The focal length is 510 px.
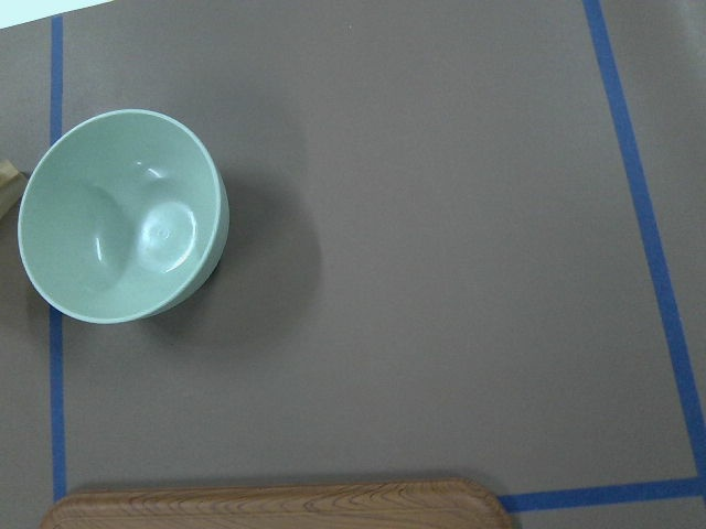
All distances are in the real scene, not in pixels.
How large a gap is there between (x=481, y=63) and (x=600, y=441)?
0.251 m

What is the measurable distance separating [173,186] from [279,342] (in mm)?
132

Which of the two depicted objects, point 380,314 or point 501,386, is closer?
point 501,386

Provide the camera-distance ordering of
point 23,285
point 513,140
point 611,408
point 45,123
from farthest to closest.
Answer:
point 45,123 > point 23,285 > point 513,140 > point 611,408

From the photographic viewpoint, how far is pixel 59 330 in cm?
36.5

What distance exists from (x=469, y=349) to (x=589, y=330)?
2.80 inches

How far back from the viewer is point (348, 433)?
31.8cm

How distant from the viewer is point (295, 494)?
0.308m

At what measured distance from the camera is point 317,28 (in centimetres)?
37.7

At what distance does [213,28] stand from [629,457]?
0.406 metres

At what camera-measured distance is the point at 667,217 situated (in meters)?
0.310

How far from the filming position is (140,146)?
340 mm

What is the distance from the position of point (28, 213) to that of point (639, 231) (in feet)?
1.240

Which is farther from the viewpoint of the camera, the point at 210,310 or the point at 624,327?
the point at 210,310

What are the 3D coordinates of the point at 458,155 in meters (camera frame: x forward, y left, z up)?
(0.339, -0.069, 0.074)

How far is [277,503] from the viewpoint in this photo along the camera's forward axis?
30.7 centimetres

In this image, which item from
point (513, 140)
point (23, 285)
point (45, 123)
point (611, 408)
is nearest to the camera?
point (611, 408)

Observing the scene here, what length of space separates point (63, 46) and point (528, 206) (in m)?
0.384

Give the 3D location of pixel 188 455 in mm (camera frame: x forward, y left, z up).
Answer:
(332, 107, -122)

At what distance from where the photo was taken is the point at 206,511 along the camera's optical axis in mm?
312

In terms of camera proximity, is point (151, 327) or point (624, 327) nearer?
point (624, 327)

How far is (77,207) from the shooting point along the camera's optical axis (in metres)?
0.343

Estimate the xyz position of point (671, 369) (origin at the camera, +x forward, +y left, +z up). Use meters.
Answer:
(0.293, -0.182, -0.059)
